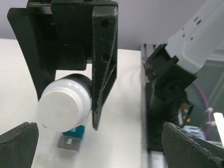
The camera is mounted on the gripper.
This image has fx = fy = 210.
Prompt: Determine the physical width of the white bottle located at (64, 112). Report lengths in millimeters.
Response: Maybe 49 mm.

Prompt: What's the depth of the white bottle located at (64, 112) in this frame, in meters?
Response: The camera is 0.186 m from the white bottle located at (64, 112).

